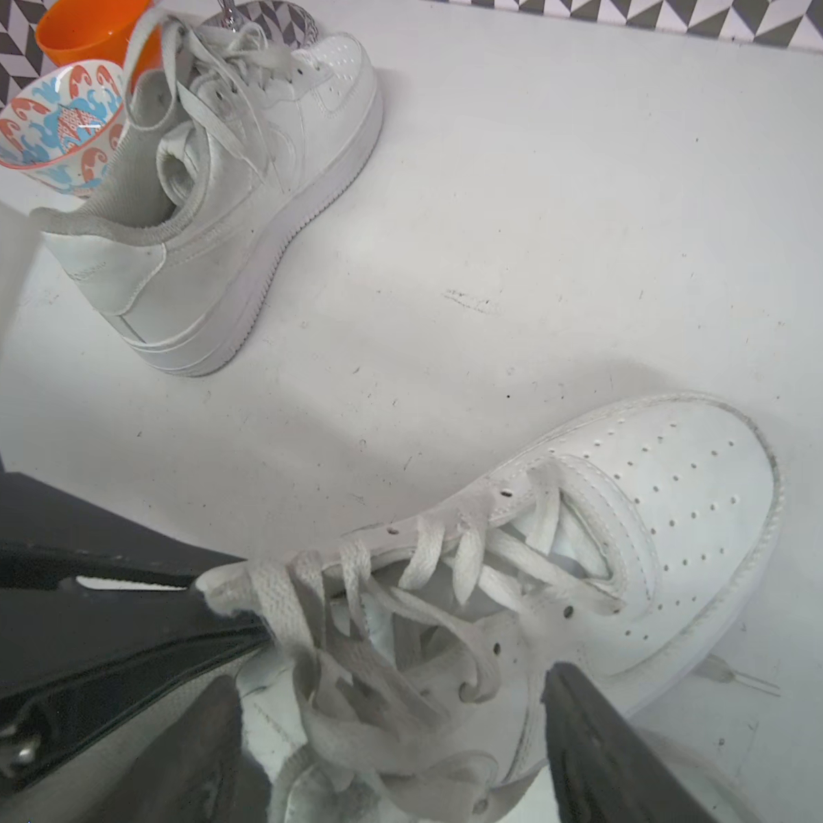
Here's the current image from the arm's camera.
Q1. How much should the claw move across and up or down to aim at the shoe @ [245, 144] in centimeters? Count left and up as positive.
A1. +6.7, +10.5

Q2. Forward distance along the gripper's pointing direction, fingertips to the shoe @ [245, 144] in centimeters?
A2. 22.6

